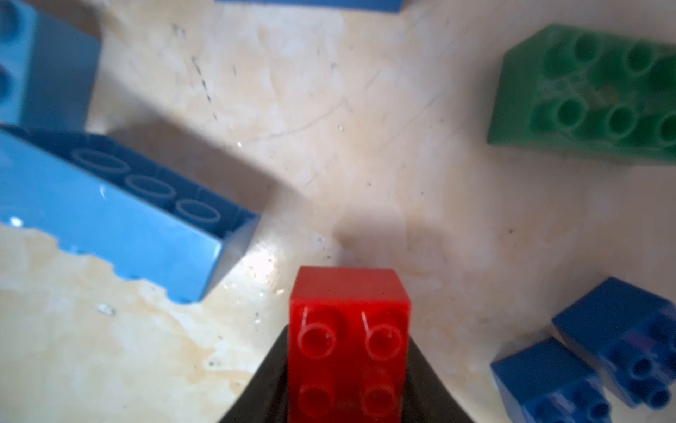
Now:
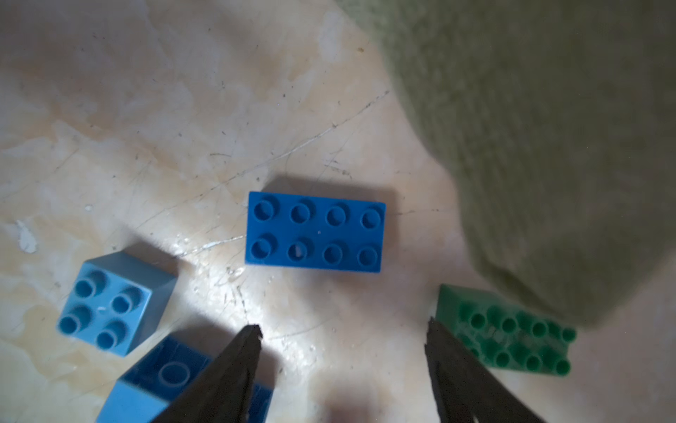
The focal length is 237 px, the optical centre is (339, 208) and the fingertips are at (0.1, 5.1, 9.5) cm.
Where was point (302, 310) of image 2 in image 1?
[293, 95]
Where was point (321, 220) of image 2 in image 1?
out of view
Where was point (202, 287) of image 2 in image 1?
[139, 58]
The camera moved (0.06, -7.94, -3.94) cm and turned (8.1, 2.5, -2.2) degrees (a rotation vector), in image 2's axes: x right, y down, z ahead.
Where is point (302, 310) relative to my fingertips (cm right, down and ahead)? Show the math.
Same point in image 1: (293, 95)
Lens distortion: small
Corrected for the turn = (293, 95) rotated by (-8.1, -2.5, 2.2) degrees = (289, 131)
Disparity in y = 131 − 310 = -179 px
Pixels from centre = 131 − 208 = -77 px
Depth = (focal length × move down − pixels from centre × move ahead) / disparity = (237 × (-7.94) − (-77) × (-3.94)) / (-179) = (-1881.78 − 303.38) / (-179) = -2185.16 / (-179) = 12.2 cm
Right of the camera ≈ -1.9 cm
Down from the camera ≈ 4.9 cm
Offset = (right, down, depth) − fingertips = (-1.9, 4.9, 12.2) − (0.1, 5.1, 9.5) = (-2.0, -0.2, 2.7) cm
Between the fingers? no
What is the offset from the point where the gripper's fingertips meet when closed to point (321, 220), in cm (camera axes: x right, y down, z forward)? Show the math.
Same point in image 1: out of view, so can't triangulate
Estimated depth ≈ 11.2 cm
Right of the camera = (x − centre x) × depth / focal length = (321 − 339) × 11.2 / 237 = -0.9 cm
Down from the camera = (y − centre y) × depth / focal length = (220 − 208) × 11.2 / 237 = 0.6 cm
Offset = (right, down, depth) − fingertips = (-0.9, 0.6, 11.2) − (0.1, 5.1, 9.5) = (-1.0, -4.5, 1.7) cm
Between the fingers? no
